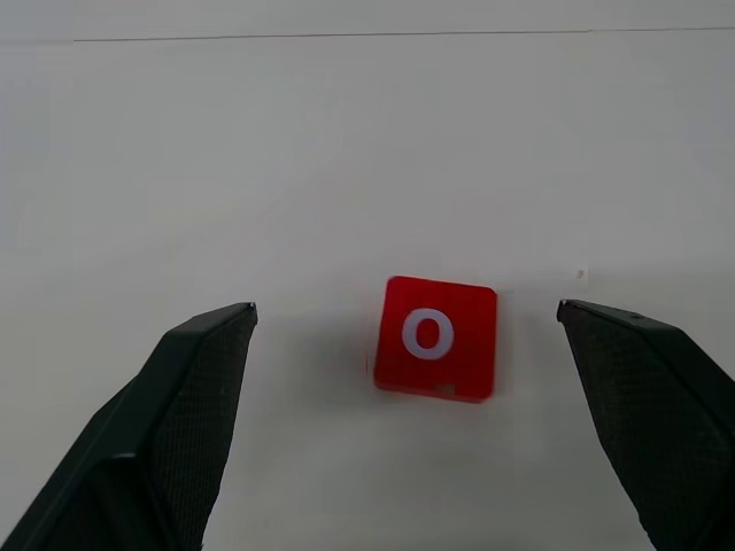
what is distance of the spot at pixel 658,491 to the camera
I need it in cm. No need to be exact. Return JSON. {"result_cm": 7}
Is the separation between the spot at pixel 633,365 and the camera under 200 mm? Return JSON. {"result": true}
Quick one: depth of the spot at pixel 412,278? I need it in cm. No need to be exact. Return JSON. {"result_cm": 12}
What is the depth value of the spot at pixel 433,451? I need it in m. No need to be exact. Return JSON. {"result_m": 0.11}
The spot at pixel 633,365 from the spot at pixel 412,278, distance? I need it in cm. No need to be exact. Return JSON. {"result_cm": 6}
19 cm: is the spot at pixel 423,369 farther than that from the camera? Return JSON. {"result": false}
